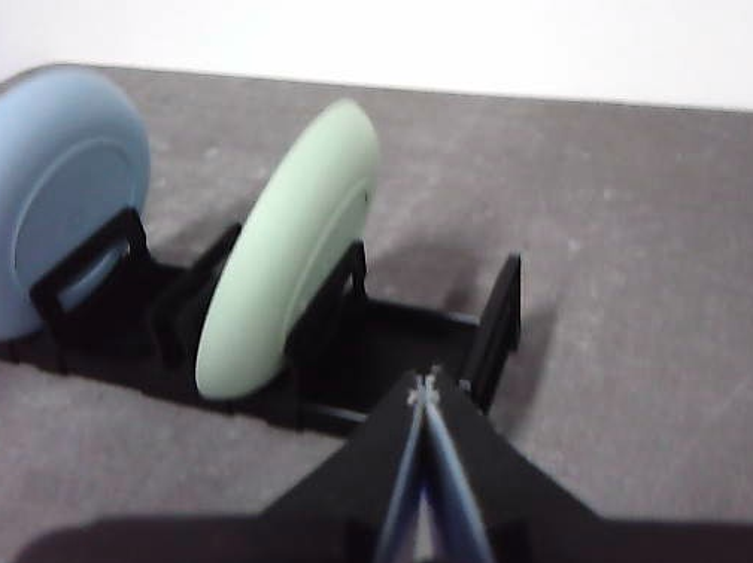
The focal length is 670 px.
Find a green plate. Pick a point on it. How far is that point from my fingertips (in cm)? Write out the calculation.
Where the fingertips would meet: at (424, 388), depth ~ 13.4 cm
Green plate: at (291, 268), depth ~ 33.7 cm
Ahead = object depth - fingertip depth = 33.7 - 13.4 = 20.3 cm
Right of the fingertips ~ -6.7 cm
Down from the fingertips ~ -2.1 cm
Total distance = sqrt(ahead**2 + right**2 + down**2) = sqrt(20.3**2 + (-6.7)**2 + (-2.1)**2) = 21.5 cm
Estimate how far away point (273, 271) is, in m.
0.33
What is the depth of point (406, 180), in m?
0.66
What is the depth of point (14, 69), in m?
1.04
